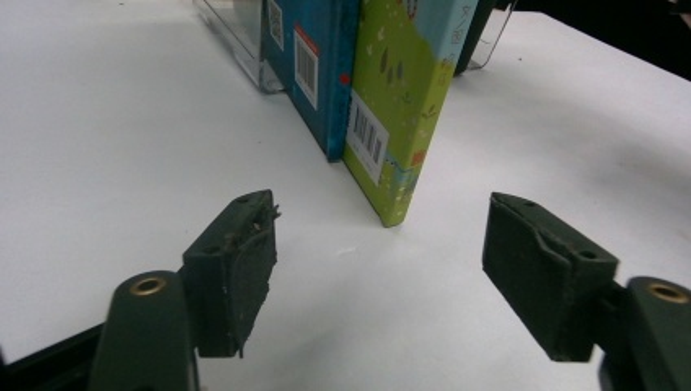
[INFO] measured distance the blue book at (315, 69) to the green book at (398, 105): 66 mm.
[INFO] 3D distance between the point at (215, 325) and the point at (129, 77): 209 mm.
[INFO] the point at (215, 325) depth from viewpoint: 69 mm.
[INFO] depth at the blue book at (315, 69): 181 mm.
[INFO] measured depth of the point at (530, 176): 229 mm.
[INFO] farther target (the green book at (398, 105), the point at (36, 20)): The point at (36, 20).
